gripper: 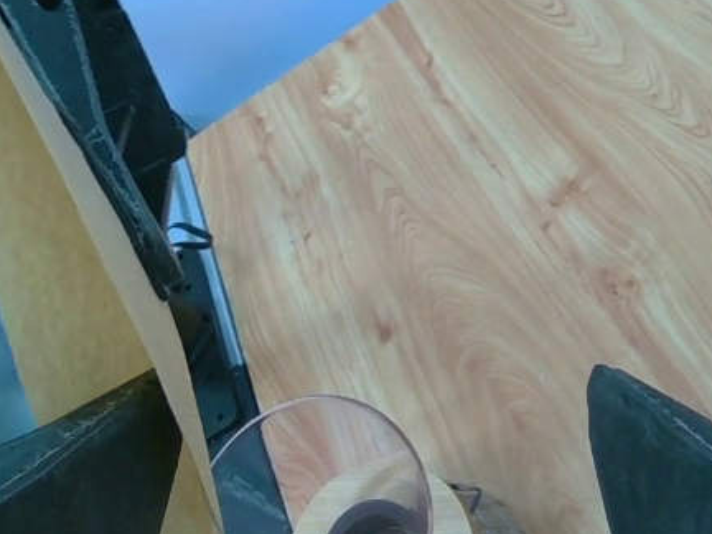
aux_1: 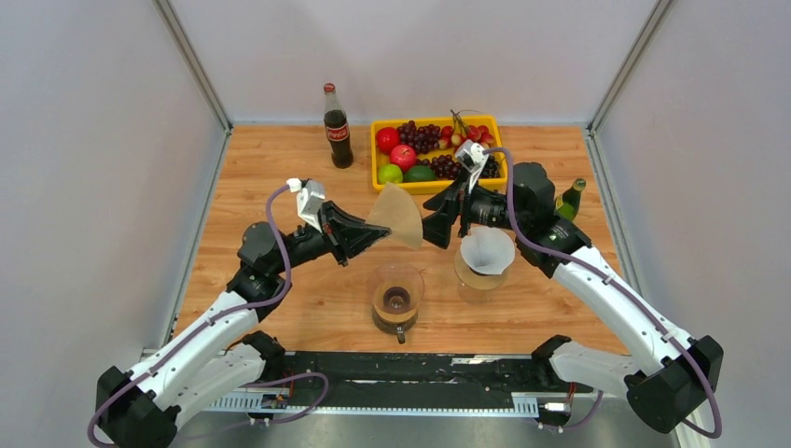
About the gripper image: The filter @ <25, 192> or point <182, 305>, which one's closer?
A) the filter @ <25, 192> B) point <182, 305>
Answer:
A)
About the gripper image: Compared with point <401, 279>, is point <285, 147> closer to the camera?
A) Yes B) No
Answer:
B)
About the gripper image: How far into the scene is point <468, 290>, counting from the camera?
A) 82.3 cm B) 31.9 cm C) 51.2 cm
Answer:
C)
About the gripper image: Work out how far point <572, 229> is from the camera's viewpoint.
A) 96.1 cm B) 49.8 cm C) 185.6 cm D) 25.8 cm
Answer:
B)
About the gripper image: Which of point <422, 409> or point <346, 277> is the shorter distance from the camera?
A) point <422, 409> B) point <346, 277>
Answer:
A)
